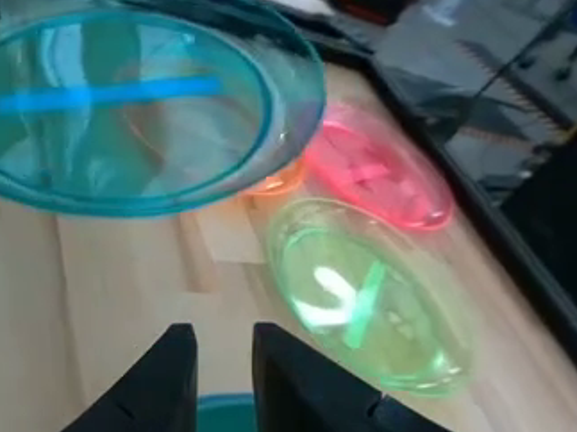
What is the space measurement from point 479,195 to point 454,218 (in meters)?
0.042

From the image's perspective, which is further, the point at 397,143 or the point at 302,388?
the point at 397,143

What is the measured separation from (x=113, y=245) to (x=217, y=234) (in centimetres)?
7.5

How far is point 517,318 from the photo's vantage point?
1.599 feet

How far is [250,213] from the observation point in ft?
1.311

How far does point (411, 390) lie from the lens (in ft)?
1.181

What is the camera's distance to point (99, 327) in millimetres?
267

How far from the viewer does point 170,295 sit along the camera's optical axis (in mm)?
308

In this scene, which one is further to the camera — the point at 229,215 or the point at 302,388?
the point at 229,215

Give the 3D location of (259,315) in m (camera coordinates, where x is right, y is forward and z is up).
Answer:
(-0.017, 0.335, -0.057)

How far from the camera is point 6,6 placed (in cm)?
23.7

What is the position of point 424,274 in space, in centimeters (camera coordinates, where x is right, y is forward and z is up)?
(9.9, 46.1, -4.4)

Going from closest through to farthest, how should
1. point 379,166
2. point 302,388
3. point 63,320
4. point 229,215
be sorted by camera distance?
point 302,388, point 63,320, point 229,215, point 379,166

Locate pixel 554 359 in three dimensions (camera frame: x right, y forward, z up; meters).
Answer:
(0.196, 0.474, -0.109)

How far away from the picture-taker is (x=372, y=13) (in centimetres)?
378.5

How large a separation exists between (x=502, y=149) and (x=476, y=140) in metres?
0.194

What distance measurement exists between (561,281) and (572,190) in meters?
0.335

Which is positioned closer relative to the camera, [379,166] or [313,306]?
[313,306]

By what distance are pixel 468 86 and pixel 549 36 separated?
1.418 m

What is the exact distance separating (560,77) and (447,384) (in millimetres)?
4822

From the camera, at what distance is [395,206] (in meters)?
0.509

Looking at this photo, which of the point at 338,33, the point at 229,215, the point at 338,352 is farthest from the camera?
the point at 338,33

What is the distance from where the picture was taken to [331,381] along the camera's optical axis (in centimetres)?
8.2
